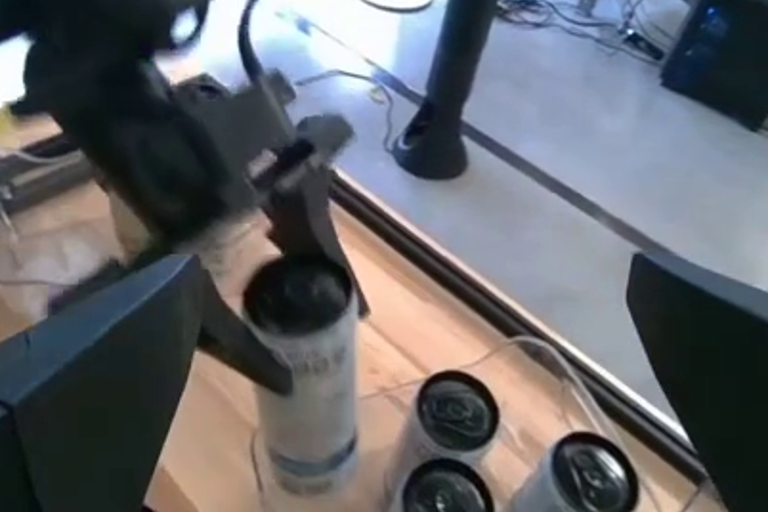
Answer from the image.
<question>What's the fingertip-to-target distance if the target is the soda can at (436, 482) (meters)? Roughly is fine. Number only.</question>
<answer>0.30</answer>
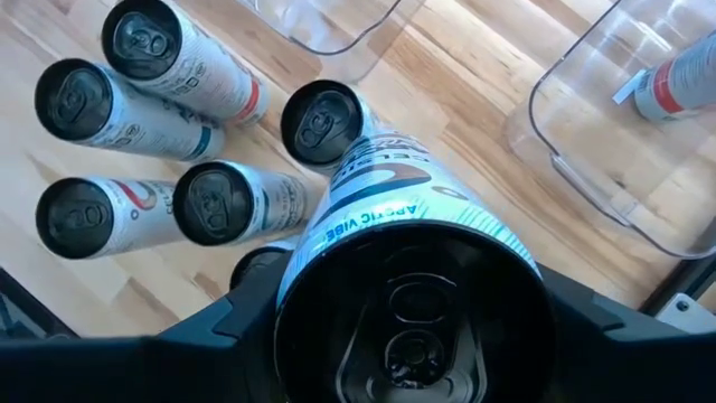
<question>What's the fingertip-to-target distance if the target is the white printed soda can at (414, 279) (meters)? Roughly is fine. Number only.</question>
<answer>0.04</answer>
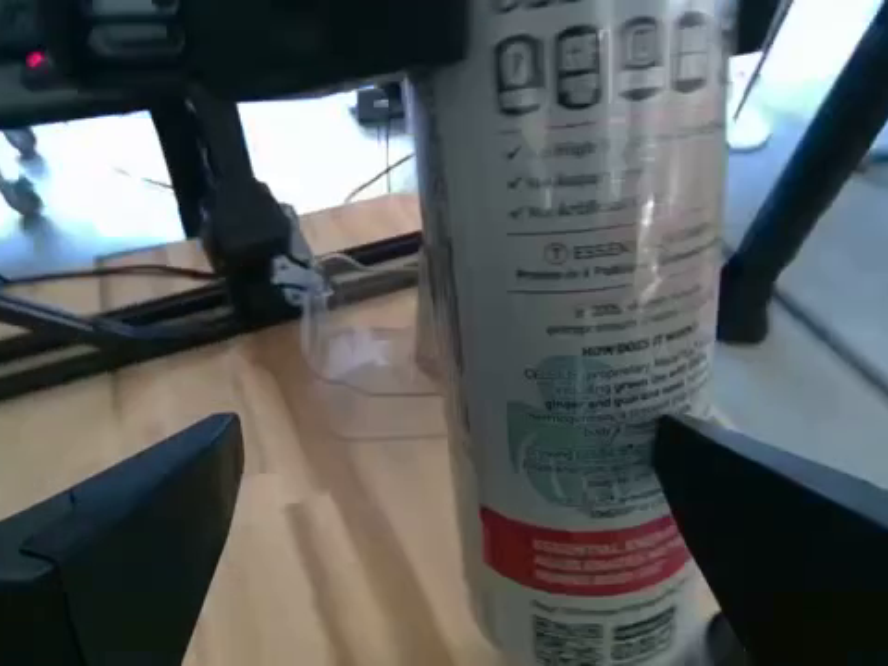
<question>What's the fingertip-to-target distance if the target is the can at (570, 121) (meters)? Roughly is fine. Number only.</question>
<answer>0.06</answer>
